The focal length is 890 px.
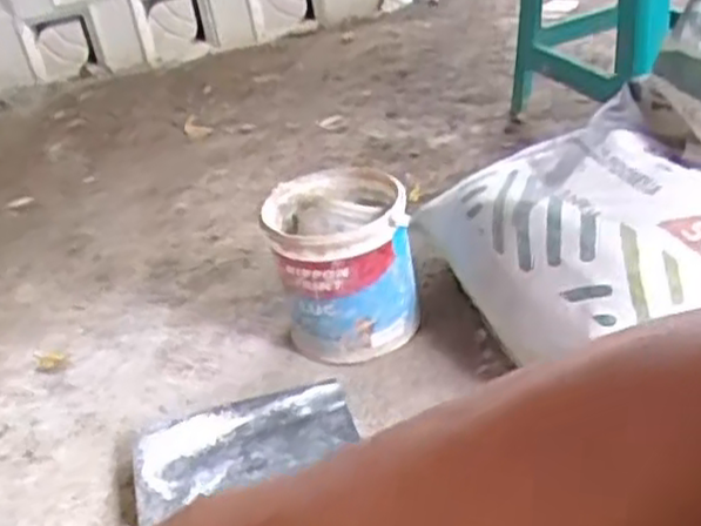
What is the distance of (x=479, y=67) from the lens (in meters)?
1.850

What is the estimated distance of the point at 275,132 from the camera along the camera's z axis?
5.463ft

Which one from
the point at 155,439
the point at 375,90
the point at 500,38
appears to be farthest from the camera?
the point at 500,38

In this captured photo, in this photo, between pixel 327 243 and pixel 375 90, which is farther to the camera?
pixel 375 90

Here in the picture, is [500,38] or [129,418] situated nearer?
[129,418]

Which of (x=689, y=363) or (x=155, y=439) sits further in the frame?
(x=155, y=439)

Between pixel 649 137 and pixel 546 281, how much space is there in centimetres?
23.0

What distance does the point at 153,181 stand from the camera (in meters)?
1.624

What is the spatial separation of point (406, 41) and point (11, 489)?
48.18 inches

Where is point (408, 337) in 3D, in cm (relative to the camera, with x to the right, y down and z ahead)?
(7.2, 9.4, 112.1)

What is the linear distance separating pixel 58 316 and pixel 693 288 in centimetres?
85.6

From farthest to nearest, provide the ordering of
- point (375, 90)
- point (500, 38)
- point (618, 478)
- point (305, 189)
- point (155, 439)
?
1. point (500, 38)
2. point (375, 90)
3. point (305, 189)
4. point (155, 439)
5. point (618, 478)

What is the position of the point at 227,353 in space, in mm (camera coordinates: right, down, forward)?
(-160, 118, 1161)

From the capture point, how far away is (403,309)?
109.8cm

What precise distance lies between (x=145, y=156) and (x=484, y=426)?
59.05 inches

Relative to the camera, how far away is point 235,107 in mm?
1967

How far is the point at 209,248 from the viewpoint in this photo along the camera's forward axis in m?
1.346

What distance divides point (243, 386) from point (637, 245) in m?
0.488

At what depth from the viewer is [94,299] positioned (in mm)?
1291

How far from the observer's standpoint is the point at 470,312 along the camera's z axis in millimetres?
1118

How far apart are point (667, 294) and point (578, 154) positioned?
0.665 ft

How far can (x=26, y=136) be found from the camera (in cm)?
177.8

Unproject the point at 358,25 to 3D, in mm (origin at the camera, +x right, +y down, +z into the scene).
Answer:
(18, -513, 1926)
